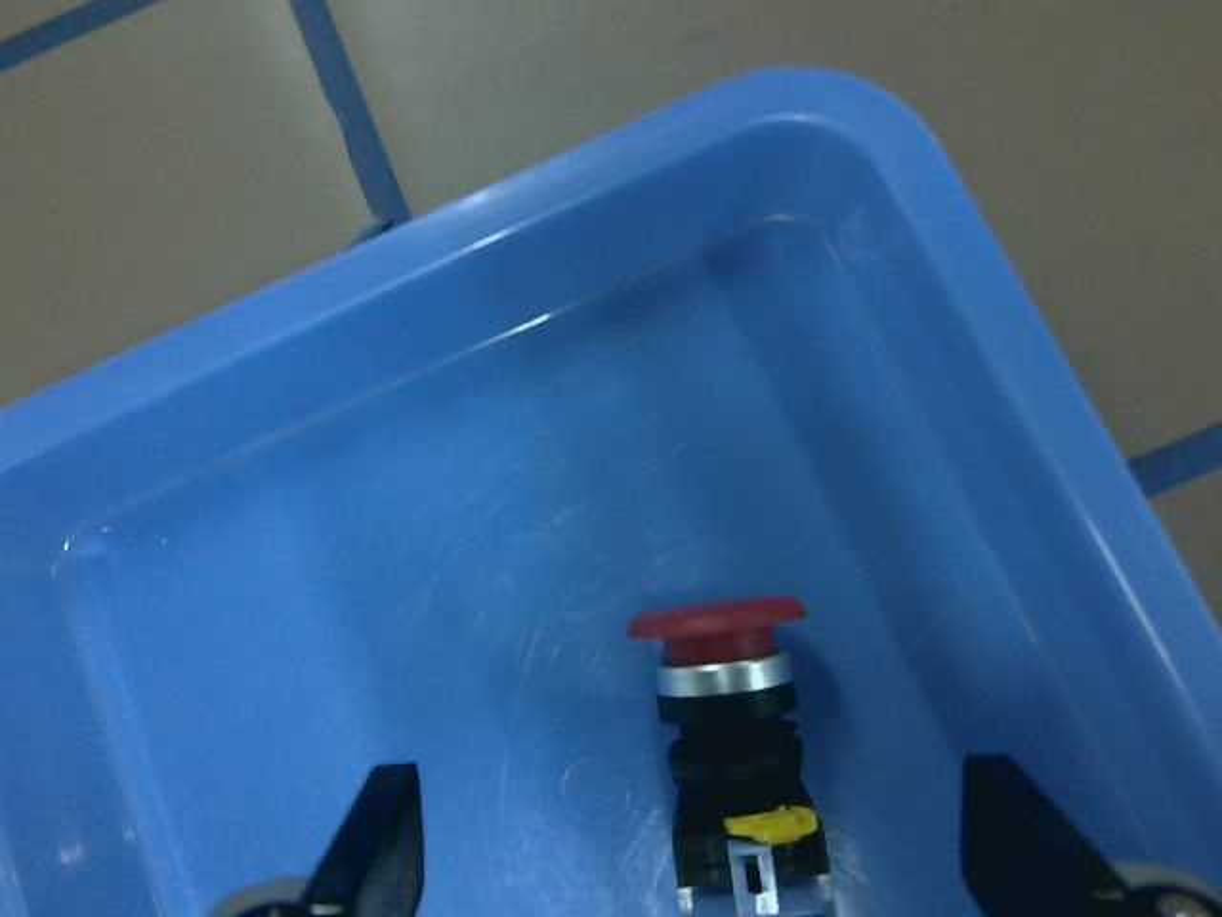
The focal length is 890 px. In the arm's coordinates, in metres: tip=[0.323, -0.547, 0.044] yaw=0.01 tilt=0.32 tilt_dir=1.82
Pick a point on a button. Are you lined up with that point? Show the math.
Button: pixel (726, 713)
Spot straight below the gripper: (686, 764)
Error right in the image: about 0.009 m
Error up in the image: about 0.010 m
Image right, in the arm's axes = (cos(yaw), sin(yaw)) = (cos(0.01), sin(0.01)) = (1.000, 0.010)
Image up, in the arm's axes = (-sin(yaw), cos(yaw)) = (-0.010, 1.000)
Move = error right * image right + error up * image up = 0.009 * (1.000, 0.010) + 0.010 * (-0.010, 1.000) = (0.009, 0.010) m
Goal = tip + move = (0.323, -0.547) + (0.009, 0.010) = (0.332, -0.537) m
Length of the move = sqrt(0.009^2 + 0.010^2) = 0.013 m
Lined up (within 0.02 m)? 0.013 < 0.02, so yes
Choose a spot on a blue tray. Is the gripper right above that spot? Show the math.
Blue tray: pixel (478, 251)
Spot straight below the gripper: (686, 764)
Error right in the image: about -0.043 m
Error up in the image: about 0.113 m
Image right, in the arm's axes = (cos(yaw), sin(yaw)) = (cos(0.01), sin(0.01)) = (1.000, 0.010)
Image up, in the arm's axes = (-sin(yaw), cos(yaw)) = (-0.010, 1.000)
Move = error right * image right + error up * image up = -0.043 * (1.000, 0.010) + 0.113 * (-0.010, 1.000) = (-0.044, 0.113) m
Goal = tip + move = (0.323, -0.547) + (-0.044, 0.113) = (0.279, -0.434) m
Length of the move = sqrt((-0.044)^2 + 0.113^2) = 0.121 m
Lined up (within 0.02 m)? 0.121 >= 0.02, so no
